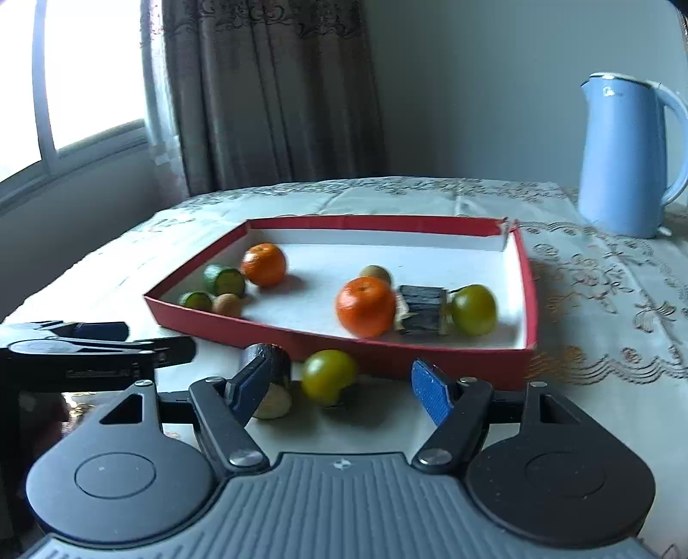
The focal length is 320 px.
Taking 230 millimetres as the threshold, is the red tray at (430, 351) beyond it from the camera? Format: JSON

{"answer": false}

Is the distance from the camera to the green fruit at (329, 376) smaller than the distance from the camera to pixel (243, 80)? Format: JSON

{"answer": true}

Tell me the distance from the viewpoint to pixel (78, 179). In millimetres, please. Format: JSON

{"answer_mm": 699}

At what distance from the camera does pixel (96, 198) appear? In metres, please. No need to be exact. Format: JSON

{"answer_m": 0.76}

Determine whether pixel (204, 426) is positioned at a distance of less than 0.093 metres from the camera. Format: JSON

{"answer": true}

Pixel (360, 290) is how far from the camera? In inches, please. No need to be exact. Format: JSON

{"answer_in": 9}

